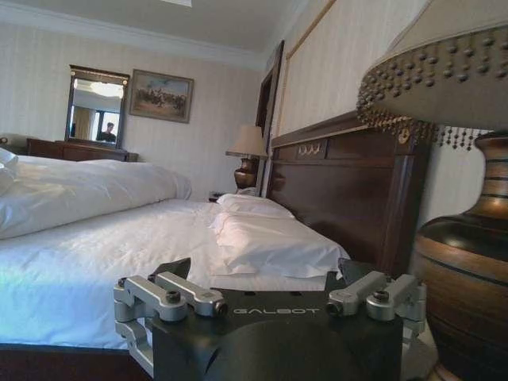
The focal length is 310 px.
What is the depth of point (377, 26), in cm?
126.3
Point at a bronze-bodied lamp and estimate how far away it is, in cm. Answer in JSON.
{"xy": [440, 78], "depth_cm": 27.5}
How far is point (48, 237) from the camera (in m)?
1.040
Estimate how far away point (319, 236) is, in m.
1.165
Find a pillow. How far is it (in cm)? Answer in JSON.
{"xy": [268, 245], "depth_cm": 97.4}
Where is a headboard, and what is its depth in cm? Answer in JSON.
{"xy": [350, 180], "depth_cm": 123.6}
